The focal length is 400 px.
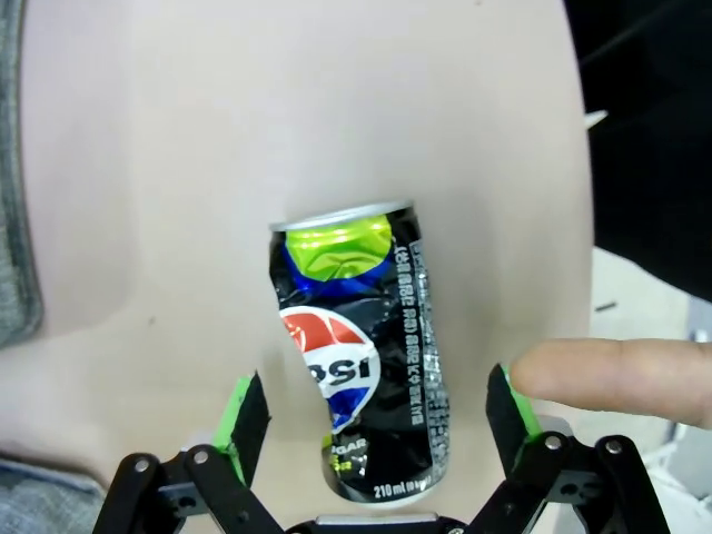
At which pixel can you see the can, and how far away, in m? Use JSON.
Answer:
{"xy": [358, 345], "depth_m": 0.125}

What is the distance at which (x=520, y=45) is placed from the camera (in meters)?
0.15

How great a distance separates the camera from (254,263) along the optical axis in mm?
166

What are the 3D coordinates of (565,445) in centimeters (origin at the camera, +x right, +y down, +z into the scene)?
(5.5, 4.4, 9.0)

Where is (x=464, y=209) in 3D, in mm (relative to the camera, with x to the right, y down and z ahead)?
(46, -28, 165)

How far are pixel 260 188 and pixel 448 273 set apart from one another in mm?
85

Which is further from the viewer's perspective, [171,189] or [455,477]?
[455,477]

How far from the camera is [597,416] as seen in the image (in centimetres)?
122.3

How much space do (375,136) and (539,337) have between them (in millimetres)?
116

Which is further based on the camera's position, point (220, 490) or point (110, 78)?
point (110, 78)

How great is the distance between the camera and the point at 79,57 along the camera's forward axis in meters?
0.14

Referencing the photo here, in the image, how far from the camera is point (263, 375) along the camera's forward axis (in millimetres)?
175

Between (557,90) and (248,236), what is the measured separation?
15.1 cm

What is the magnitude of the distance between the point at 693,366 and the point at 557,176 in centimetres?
10.6

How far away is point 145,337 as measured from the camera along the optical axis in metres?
0.17

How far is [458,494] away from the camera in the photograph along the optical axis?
19.1cm

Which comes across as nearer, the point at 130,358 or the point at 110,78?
the point at 110,78

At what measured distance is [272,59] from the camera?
15.0 centimetres
